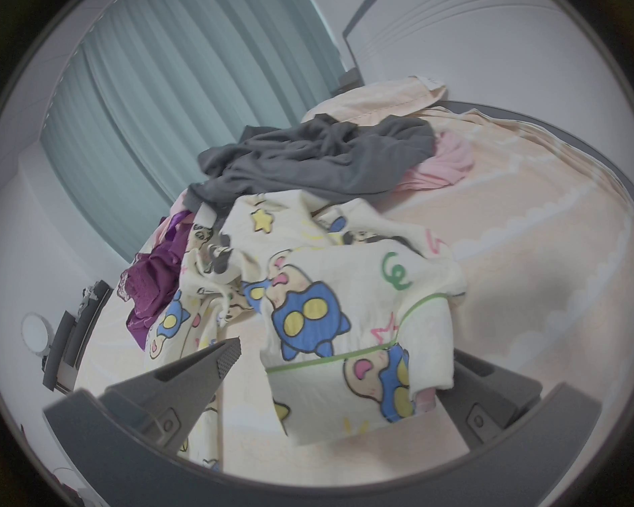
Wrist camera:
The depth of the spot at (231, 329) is 13 centimeters.
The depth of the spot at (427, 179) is 15 centimeters.
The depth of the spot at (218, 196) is 16 centimeters.
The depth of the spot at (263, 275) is 12 centimeters.
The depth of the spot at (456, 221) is 12 centimeters.
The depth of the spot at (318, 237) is 12 centimeters.
